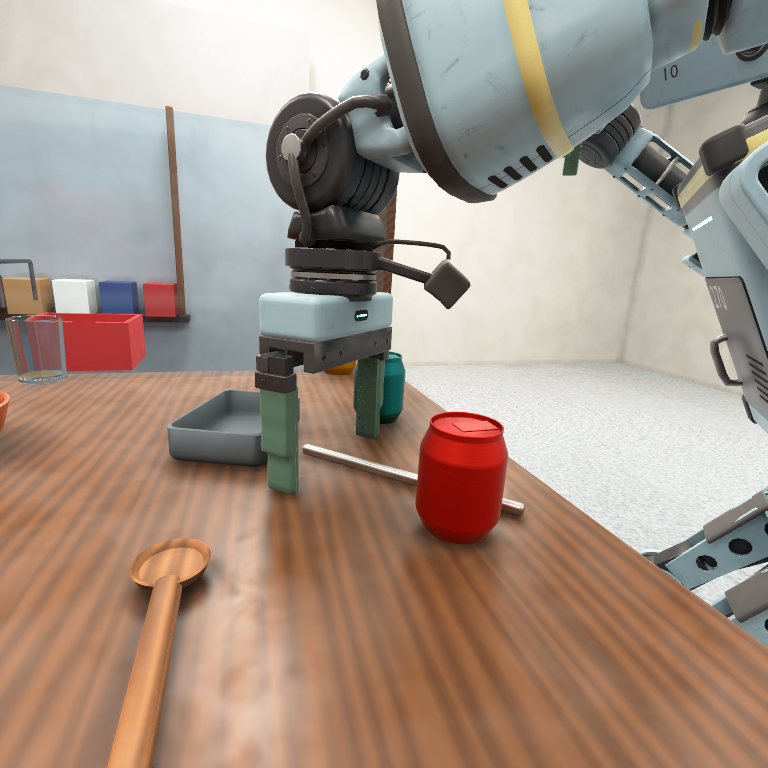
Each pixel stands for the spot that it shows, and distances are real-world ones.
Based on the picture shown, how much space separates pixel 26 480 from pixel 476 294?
481.7 centimetres

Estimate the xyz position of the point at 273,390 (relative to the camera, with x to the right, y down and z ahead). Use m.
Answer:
(-0.070, 0.004, 0.276)

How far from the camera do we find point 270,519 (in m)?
0.270

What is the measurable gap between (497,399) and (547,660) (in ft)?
12.025

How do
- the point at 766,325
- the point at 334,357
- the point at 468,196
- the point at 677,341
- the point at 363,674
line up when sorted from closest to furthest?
1. the point at 363,674
2. the point at 468,196
3. the point at 334,357
4. the point at 766,325
5. the point at 677,341

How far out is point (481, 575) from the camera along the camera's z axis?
0.757 ft

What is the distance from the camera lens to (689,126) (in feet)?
15.567

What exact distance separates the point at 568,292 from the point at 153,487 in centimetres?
554.3

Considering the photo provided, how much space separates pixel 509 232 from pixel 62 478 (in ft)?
16.472

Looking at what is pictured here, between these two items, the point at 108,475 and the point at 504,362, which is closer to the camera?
the point at 108,475

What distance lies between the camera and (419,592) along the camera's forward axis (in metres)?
0.216

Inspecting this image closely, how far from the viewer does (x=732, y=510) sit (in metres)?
0.837

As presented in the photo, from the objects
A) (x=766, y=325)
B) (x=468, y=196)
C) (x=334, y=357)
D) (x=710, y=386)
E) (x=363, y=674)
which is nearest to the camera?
(x=363, y=674)

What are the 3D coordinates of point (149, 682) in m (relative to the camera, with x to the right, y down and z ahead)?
(-0.081, 0.103, 0.151)

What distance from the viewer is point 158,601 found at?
0.609 ft

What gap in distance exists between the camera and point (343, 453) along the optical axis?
0.369 meters

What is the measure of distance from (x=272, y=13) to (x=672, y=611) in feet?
15.535

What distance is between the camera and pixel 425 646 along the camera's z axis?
185mm

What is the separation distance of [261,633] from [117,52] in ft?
14.161

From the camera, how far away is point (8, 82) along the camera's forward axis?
302.8cm

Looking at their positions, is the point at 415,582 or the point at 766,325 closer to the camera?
the point at 415,582

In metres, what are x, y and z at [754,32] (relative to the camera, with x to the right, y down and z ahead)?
(0.166, -0.157, 0.196)

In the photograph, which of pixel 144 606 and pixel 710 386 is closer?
pixel 144 606
